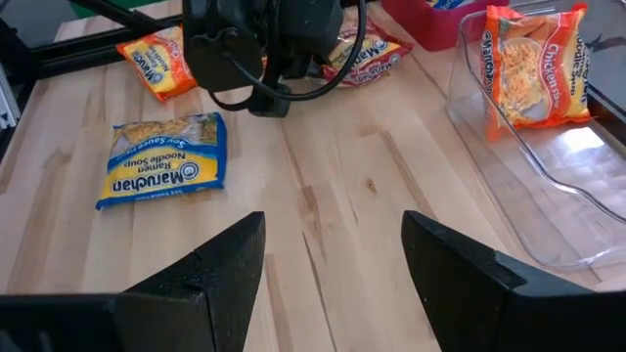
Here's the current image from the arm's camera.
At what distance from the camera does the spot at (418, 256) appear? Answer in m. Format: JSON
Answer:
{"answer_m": 0.093}
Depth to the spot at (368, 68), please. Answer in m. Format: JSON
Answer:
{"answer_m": 0.415}
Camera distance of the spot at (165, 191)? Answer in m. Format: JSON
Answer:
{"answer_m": 0.343}
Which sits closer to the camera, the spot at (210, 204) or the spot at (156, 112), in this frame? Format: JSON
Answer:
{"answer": "spot at (210, 204)"}
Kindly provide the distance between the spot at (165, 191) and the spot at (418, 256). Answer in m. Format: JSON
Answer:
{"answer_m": 0.313}
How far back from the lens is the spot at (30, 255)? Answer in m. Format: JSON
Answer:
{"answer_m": 0.330}
